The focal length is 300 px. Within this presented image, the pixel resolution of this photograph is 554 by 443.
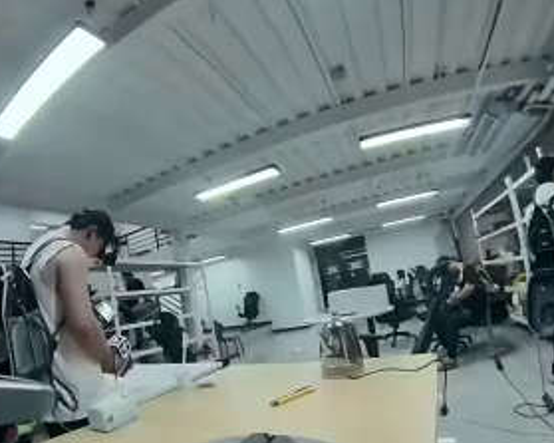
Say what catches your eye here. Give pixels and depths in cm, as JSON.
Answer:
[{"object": "table", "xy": [312, 412], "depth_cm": 66.9}]

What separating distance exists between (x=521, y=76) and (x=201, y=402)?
368.9 cm

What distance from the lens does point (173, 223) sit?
16.675 feet

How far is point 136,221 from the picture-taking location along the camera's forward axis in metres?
4.57

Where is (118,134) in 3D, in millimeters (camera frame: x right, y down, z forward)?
(-1551, -914, 2822)

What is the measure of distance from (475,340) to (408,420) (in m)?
3.88

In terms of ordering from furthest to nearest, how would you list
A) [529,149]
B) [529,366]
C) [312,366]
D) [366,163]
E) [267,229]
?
[267,229] > [366,163] > [529,149] > [529,366] > [312,366]

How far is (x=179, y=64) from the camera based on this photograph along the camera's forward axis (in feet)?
7.24

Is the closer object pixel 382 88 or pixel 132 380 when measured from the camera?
pixel 132 380

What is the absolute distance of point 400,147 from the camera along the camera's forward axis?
14.068ft

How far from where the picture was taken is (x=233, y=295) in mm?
5448

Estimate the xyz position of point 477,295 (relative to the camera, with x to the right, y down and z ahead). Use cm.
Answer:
(211.8, 68.8, 275.2)

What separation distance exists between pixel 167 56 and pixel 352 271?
4430 millimetres

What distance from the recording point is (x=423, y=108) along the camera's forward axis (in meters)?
3.29

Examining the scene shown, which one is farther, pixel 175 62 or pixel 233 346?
pixel 233 346

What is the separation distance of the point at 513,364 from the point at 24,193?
5.61 meters

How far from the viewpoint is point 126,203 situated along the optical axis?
4030mm

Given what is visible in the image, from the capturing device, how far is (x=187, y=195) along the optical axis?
15.122ft
